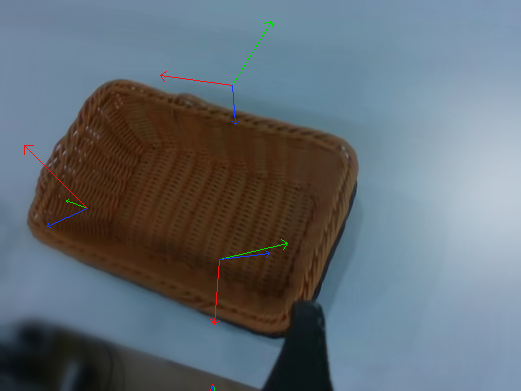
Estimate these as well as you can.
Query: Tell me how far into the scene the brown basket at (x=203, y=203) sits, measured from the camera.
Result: About 23.4 inches from the camera.
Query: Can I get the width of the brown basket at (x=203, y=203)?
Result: Best guess: 7.9 inches.
